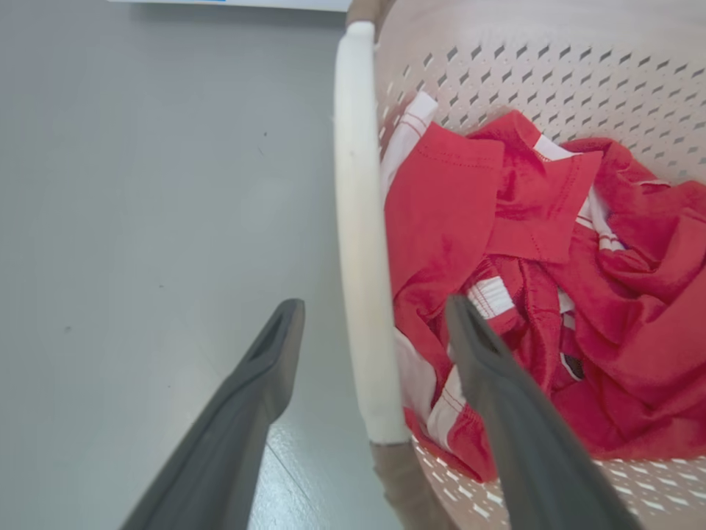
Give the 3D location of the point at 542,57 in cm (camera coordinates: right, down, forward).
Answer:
(9.8, -10.7, 18.4)

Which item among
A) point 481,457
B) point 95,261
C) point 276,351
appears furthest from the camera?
point 95,261

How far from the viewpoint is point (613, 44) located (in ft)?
0.578

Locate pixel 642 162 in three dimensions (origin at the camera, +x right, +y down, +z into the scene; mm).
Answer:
(205, -73, 243)

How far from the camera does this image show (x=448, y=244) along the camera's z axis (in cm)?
19.2

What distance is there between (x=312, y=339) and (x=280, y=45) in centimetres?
21.0

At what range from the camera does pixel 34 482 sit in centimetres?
18.9

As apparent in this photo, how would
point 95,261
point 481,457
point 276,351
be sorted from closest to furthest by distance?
point 276,351 < point 481,457 < point 95,261

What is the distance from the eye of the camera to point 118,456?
19.5 cm

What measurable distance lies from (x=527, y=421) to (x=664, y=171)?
27.1cm

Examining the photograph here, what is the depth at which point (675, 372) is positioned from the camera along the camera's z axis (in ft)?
0.586

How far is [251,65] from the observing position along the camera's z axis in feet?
0.867

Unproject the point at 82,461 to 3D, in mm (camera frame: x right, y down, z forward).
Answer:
(-141, 103, 193)

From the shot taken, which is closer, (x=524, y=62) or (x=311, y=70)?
(x=524, y=62)

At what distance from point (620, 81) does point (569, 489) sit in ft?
0.753

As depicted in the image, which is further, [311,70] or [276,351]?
[311,70]

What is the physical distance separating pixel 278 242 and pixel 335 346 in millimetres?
74

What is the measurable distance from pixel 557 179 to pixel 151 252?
246 mm

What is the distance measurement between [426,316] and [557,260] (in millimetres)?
83

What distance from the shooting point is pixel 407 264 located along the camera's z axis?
7.51 inches

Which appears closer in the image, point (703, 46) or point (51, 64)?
point (703, 46)

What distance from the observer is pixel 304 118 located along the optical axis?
0.258m

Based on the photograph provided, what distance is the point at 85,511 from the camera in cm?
18.8
